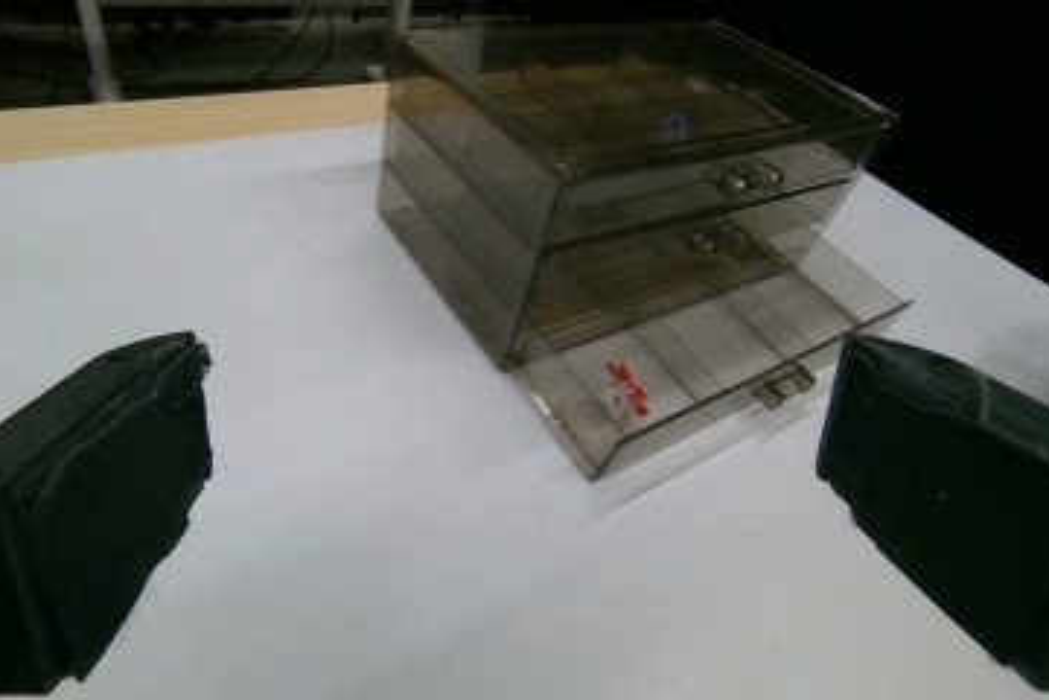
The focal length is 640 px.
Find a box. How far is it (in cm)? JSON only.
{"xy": [613, 161], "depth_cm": 23.9}
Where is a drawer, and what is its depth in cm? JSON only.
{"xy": [729, 363], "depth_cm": 32.8}
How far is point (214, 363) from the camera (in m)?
0.272
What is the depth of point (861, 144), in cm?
32.6
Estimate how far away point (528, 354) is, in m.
0.283
